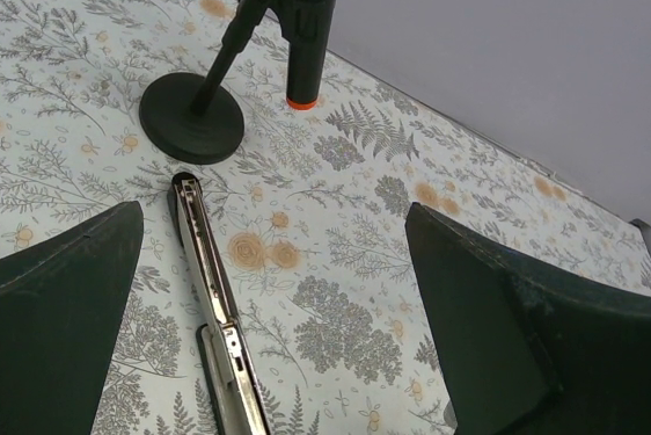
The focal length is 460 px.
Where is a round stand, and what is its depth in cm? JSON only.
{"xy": [197, 139], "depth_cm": 46.7}
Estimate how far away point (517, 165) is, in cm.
76.3
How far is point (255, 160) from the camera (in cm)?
50.7
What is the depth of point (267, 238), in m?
0.458
